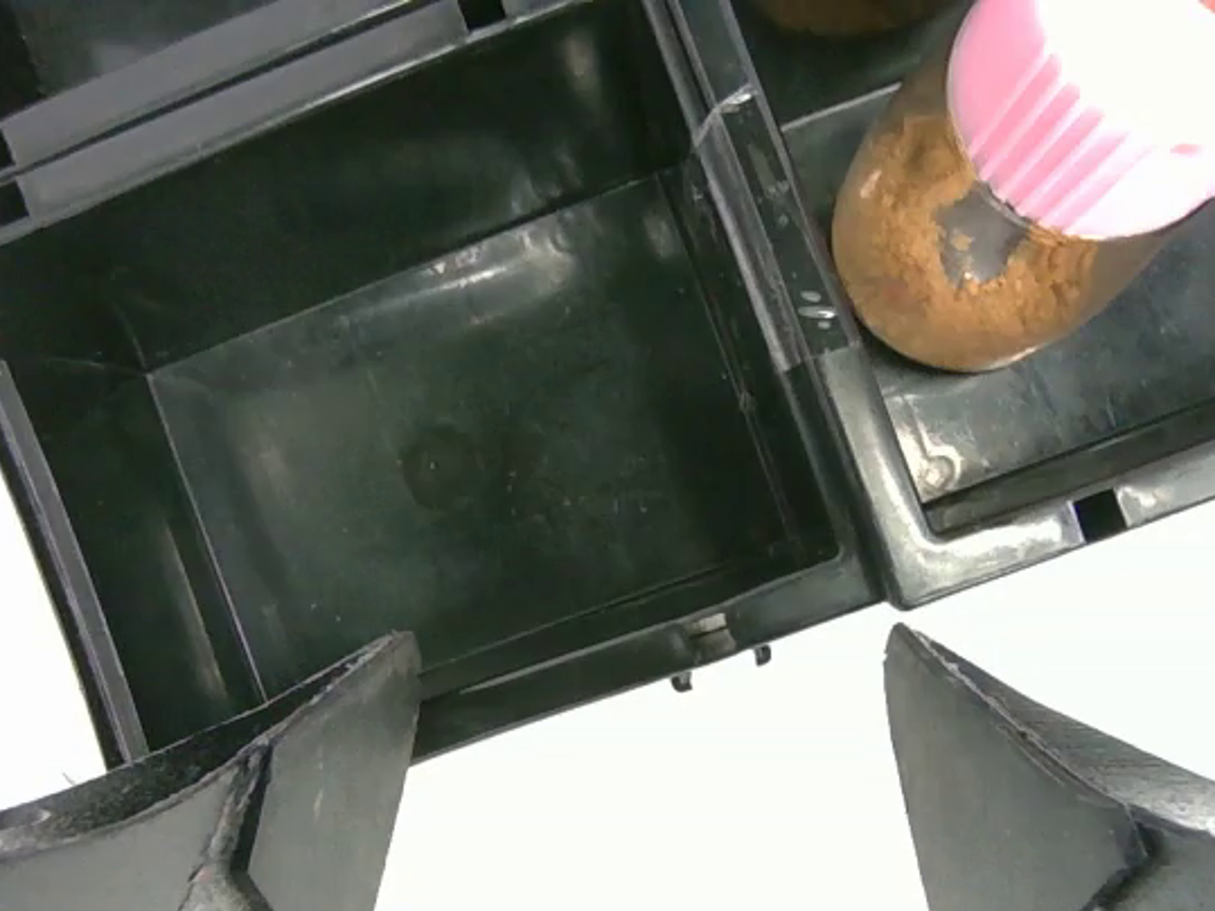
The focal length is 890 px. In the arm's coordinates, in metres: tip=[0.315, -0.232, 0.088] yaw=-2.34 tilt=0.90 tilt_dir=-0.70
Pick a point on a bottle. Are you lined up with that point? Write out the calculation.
Bottle: at (1035, 163)
Going straight down, the gripper lands at: (654, 651)
Offset right in the picture ~ 0.059 m
Offset up in the picture ~ 0.074 m
Picture right, in the arm's axes = (cos(yaw), sin(yaw)) = (cos(-2.34), sin(-2.34)) = (-0.696, -0.718)
Picture up, in the arm's axes = (-sin(yaw), cos(yaw)) = (0.718, -0.696)
Move = offset right * picture right + offset up * picture up = 0.059 * (-0.696, -0.718) + 0.074 * (0.718, -0.696) = (0.012, -0.094) m
Goal = tip + move = (0.315, -0.232) + (0.012, -0.094) = (0.327, -0.326) m
Length of the move = sqrt(0.012**2 + (-0.094)**2) = 0.095 m
Lined up (within 0.02 m)? 0.095 >= 0.02, so no
